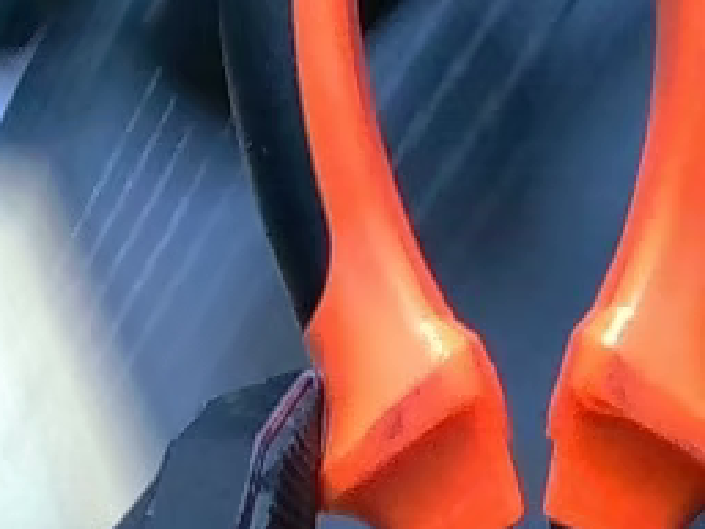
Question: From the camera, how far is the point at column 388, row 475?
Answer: 0.092 metres.

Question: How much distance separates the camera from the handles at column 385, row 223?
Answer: Maybe 0.096 metres.

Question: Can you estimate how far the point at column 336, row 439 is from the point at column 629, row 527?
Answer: ~0.027 metres

